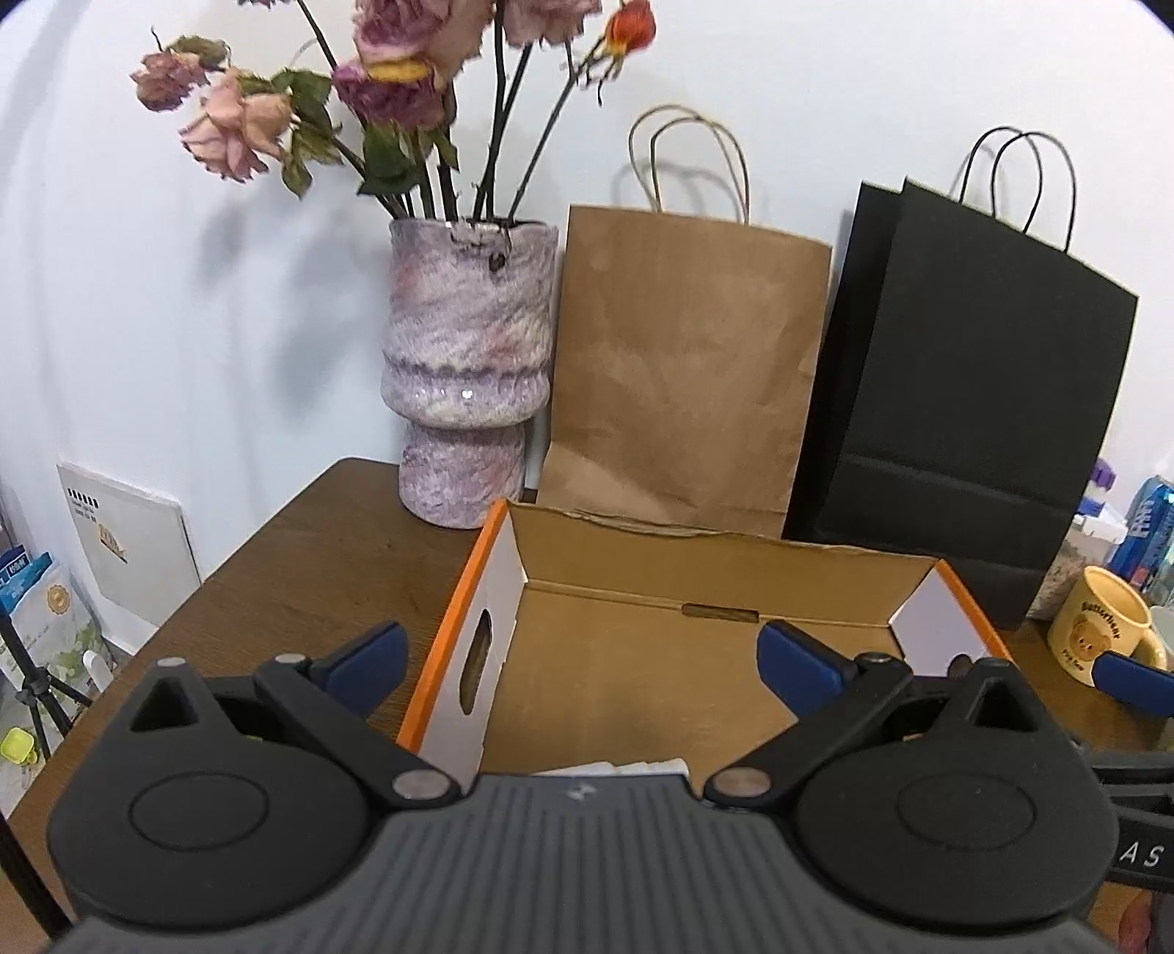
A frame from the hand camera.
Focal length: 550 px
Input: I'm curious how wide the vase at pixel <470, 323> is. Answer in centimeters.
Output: 12.7 cm.
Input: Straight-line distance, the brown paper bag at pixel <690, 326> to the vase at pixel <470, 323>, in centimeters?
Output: 16.0 cm.
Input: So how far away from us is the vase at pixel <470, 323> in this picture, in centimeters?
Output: 35.0 cm.
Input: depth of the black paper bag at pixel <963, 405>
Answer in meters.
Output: 0.327 m.
